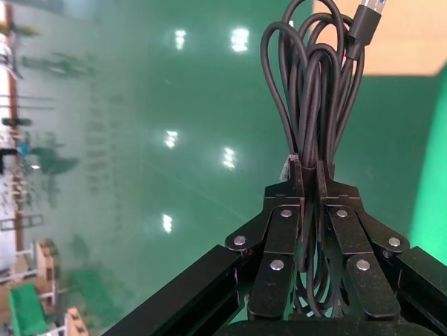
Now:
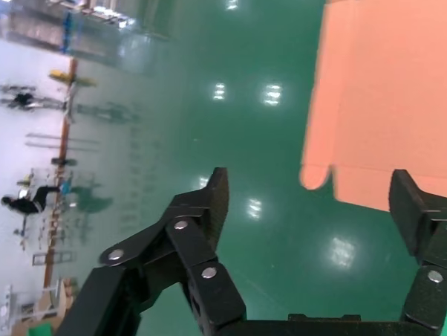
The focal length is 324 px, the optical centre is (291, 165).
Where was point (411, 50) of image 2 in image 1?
out of view
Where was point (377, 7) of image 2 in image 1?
out of view
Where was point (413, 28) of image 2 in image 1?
out of view
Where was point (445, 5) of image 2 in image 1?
out of view
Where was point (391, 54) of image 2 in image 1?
out of view
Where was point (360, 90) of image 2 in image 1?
out of view
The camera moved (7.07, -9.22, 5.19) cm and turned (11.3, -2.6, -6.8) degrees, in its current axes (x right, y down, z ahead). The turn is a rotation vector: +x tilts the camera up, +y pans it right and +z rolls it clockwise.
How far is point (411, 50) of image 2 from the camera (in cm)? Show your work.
In image 1: out of view, so can't triangulate
Depth: about 39.4 cm
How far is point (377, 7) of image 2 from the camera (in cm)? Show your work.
In image 1: out of view, so can't triangulate
Depth: about 43.4 cm
